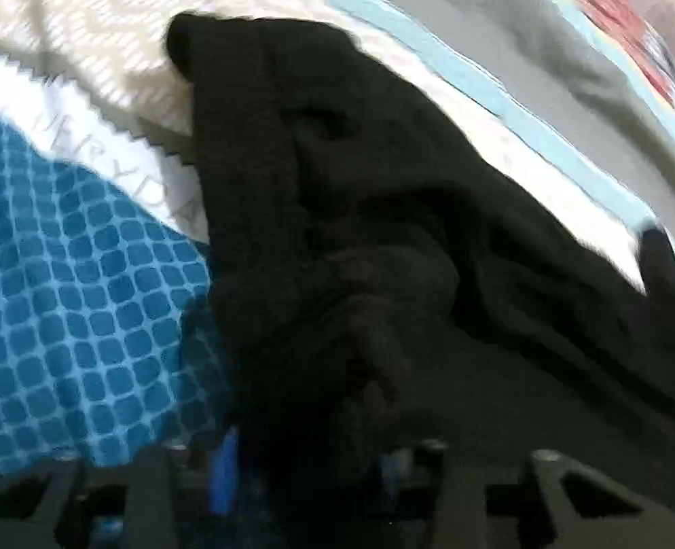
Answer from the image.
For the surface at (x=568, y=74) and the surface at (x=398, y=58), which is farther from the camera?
the surface at (x=568, y=74)
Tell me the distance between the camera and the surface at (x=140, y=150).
roughly 0.209 m
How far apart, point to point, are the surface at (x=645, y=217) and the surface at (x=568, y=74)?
roughly 0.224 m
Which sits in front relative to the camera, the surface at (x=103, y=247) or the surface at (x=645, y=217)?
the surface at (x=103, y=247)
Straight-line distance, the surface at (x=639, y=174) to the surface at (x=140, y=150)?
roughly 0.711 m
